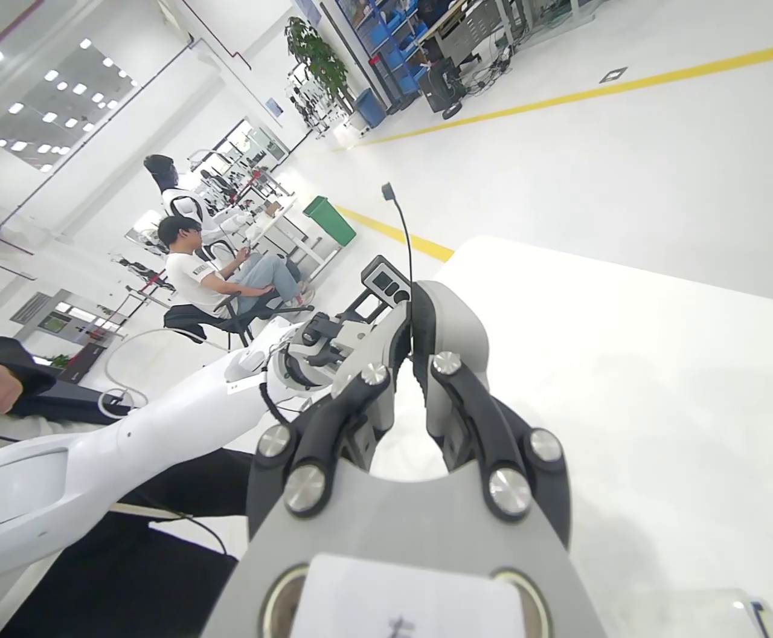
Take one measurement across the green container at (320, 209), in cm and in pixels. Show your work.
Physical size: about 49.8 cm
Edges: (311, 202), (352, 238)
Size in the image = sqrt((352 - 311)^2 + (238 - 202)^2) = 55 px
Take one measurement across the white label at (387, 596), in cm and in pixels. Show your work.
Physical size: about 3.6 cm
Edges: (301, 596), (519, 596)
Size in the image = 519 - 301 = 218 px
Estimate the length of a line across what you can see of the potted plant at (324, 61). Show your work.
Physical size: about 50.6 cm
Edges: (311, 73), (335, 52)
Size in the image = sqrt((335 - 311)^2 + (73 - 52)^2) = 32 px
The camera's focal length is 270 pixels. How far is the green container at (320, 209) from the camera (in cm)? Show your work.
Distance from the camera = focal length * physical size / size in the image = 270 * 49.8 / 55 = 244.5 cm
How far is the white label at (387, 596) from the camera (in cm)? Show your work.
Distance from the camera = focal length * physical size / size in the image = 270 * 3.6 / 218 = 4.5 cm
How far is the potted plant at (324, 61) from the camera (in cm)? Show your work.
Distance from the camera = focal length * physical size / size in the image = 270 * 50.6 / 32 = 426.9 cm
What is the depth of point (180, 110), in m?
4.693
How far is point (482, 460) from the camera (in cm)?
6.4
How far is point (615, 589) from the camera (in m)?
0.228
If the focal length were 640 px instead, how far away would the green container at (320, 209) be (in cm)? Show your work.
Distance from the camera = focal length * physical size / size in the image = 640 * 49.8 / 55 = 579.5 cm
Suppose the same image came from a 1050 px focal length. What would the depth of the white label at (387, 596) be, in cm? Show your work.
Distance from the camera = focal length * physical size / size in the image = 1050 * 3.6 / 218 = 17.3 cm
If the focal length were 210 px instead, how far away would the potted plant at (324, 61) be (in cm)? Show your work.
Distance from the camera = focal length * physical size / size in the image = 210 * 50.6 / 32 = 332.1 cm
